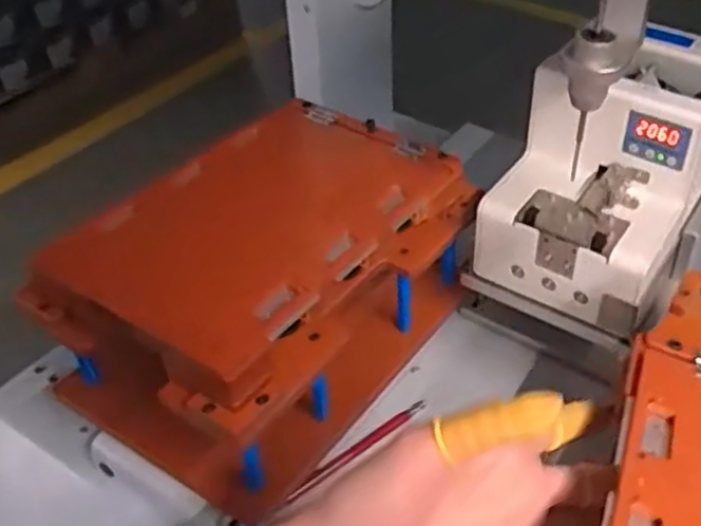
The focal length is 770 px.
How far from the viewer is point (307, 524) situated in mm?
327

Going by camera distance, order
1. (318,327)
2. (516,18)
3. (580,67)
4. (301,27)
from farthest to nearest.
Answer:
(516,18) → (301,27) → (318,327) → (580,67)

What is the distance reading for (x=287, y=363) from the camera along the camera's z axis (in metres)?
0.495

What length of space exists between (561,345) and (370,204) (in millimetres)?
219

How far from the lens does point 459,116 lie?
0.919 m

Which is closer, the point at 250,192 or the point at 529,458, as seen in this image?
the point at 529,458

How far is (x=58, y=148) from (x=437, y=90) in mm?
1485

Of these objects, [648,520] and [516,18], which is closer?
[648,520]

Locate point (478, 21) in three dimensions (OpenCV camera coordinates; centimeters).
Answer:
(13.8, -26.0, 81.0)

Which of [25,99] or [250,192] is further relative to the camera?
[25,99]

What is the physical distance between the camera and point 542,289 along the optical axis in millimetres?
546

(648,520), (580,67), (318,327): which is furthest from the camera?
(318,327)

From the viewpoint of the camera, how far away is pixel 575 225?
0.519 m

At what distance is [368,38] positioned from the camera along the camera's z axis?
0.802 m

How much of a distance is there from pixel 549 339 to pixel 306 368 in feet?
0.790

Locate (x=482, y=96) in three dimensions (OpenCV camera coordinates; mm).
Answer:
(158, -198, 897)

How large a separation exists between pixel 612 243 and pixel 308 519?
28.4 centimetres

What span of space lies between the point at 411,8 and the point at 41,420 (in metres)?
0.504

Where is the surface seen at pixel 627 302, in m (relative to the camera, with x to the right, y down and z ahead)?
(0.187, 0.027, 0.505)

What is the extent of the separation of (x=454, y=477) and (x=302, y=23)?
512 mm

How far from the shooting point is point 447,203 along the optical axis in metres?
0.571

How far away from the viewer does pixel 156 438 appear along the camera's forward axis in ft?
1.818

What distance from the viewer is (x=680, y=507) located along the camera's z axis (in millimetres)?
300
